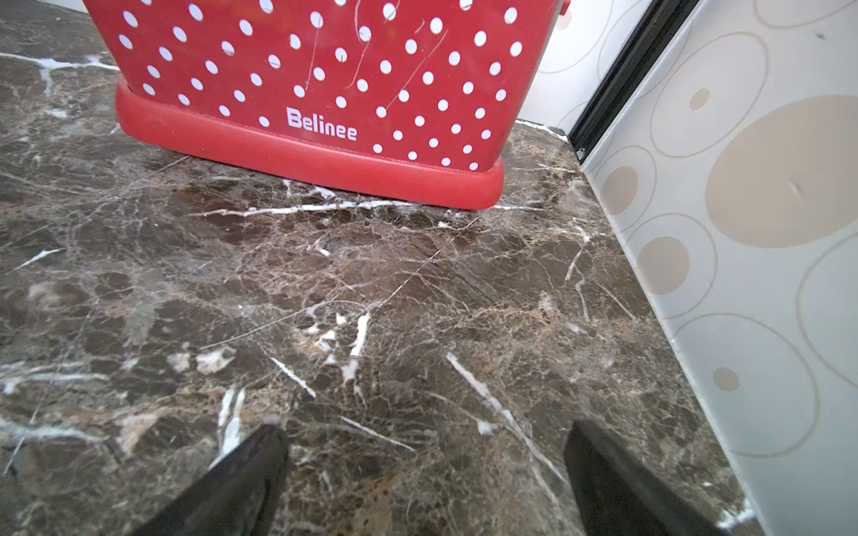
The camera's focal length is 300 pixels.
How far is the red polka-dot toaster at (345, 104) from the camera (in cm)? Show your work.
Physical size ≈ 25.9 cm
Edge pixels: (116, 104), (520, 104)
Size in the image = 520 - 116 = 404 px
Distance from the camera = focal length · physical size / size in the image = 300 · 25.9 / 404 = 19.2 cm
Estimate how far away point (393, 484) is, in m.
0.14
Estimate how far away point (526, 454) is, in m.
0.16
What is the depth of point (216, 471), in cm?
7.1
